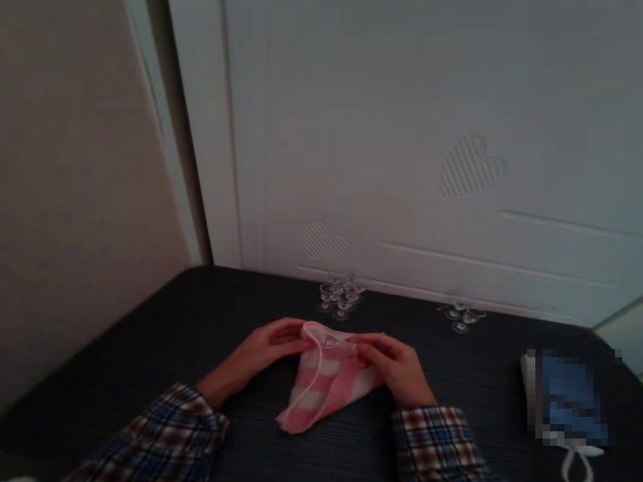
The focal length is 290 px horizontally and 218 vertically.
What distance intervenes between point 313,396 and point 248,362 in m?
0.09

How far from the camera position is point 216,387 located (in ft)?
0.89

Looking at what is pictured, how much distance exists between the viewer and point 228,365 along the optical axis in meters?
0.29

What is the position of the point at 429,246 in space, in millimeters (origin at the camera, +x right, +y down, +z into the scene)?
(171, 11, 447)

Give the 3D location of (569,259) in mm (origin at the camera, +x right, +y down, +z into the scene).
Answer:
(376, 35, 405)

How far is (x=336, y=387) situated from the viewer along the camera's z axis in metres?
0.31

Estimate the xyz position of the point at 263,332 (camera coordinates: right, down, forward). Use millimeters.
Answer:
(-69, 144, 328)

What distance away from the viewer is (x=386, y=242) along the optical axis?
46.7 cm

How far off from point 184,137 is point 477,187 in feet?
1.29

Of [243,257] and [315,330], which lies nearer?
[315,330]

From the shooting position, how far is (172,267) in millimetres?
505

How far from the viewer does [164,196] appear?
44.5 cm

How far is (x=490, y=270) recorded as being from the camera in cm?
43.7

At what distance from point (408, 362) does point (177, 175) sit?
45.5 centimetres

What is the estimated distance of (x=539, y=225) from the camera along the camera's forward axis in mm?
392

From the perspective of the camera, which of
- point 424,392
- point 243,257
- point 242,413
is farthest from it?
point 243,257

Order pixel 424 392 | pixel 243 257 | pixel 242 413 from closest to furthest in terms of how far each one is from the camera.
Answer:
1. pixel 424 392
2. pixel 242 413
3. pixel 243 257

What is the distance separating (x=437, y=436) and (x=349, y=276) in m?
0.32

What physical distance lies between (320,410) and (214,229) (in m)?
0.40

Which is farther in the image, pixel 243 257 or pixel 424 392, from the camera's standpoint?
pixel 243 257

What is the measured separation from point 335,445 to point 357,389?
0.08 meters

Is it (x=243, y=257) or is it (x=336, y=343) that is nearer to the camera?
(x=336, y=343)

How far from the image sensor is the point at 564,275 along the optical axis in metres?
0.42
